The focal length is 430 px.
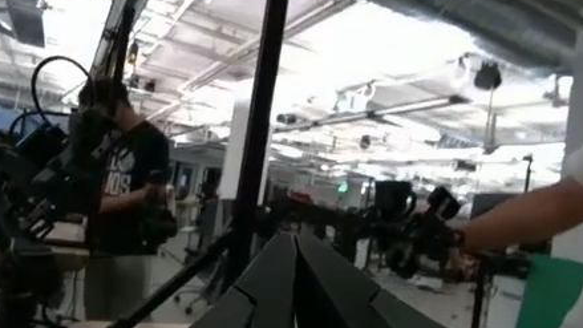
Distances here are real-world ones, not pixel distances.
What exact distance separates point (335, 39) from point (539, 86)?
197.6 cm

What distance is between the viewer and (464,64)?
162.91 inches

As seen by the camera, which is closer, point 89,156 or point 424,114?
point 89,156

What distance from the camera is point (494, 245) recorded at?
812 mm

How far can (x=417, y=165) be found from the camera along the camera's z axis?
204.77 inches

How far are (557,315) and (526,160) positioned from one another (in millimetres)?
1804

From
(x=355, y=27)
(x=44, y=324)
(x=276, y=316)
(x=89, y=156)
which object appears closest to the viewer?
(x=276, y=316)

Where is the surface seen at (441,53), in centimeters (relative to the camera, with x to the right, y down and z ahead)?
(138.0, -101.6, 411.2)

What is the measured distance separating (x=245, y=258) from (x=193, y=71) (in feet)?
14.79

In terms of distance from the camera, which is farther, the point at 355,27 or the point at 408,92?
the point at 408,92

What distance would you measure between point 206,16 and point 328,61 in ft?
4.31

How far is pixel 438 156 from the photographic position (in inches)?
200.48

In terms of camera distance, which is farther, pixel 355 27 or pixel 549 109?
pixel 549 109

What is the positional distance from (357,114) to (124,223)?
3.64 metres

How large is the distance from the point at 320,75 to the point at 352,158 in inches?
44.41

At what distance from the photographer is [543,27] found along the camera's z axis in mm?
3222

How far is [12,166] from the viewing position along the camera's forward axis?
0.72 meters

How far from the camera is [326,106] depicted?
16.867 ft

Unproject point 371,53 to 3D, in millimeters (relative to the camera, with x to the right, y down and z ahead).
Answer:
(763, -1063, 4268)

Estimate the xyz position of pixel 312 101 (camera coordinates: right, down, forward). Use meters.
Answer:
(0.243, -0.735, 5.164)

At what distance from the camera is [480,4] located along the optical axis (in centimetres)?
309.6

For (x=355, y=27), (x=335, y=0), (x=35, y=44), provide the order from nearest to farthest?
(x=335, y=0), (x=355, y=27), (x=35, y=44)

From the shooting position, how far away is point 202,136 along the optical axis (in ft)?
16.95
